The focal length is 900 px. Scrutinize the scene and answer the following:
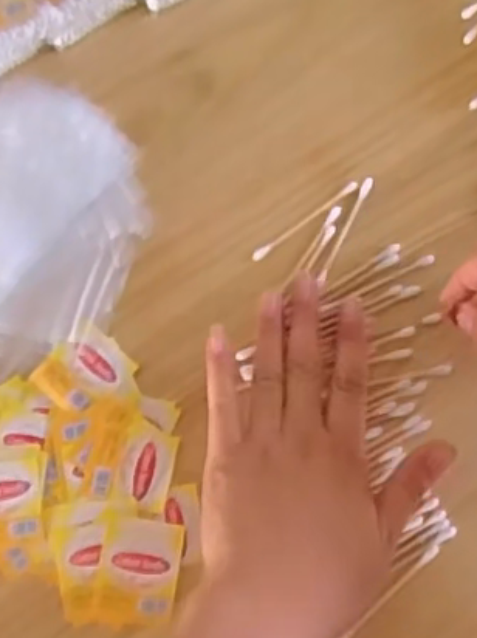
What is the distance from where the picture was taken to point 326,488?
414mm

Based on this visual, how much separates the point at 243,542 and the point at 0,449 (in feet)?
0.489

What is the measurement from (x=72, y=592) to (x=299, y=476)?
0.433ft

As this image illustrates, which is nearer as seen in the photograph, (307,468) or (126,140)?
(307,468)

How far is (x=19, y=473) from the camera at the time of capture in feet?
1.536

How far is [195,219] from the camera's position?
497 mm

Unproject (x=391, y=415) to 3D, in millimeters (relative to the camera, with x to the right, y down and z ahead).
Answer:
(79, 50, 461)

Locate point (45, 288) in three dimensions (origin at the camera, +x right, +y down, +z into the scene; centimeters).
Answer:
(-10.3, -1.6, 48.9)

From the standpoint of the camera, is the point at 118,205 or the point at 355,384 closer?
the point at 355,384

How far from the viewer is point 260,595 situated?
374 mm

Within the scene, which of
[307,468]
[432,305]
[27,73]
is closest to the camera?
[307,468]

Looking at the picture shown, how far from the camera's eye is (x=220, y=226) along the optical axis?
495mm

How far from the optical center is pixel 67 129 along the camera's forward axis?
0.498 meters

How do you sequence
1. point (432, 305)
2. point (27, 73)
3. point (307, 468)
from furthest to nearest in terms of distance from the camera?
point (27, 73) > point (432, 305) > point (307, 468)

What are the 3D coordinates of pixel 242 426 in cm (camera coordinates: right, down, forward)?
(0.2, 5.2, 44.3)

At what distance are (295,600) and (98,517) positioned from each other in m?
0.131

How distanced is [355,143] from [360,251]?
0.211 ft

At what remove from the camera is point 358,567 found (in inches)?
15.65

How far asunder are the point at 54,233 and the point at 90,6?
13.4 centimetres

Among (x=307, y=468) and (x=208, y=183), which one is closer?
(x=307, y=468)

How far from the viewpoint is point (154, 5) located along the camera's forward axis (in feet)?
1.715

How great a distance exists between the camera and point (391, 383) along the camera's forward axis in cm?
46.6

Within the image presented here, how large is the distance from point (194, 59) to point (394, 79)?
117mm
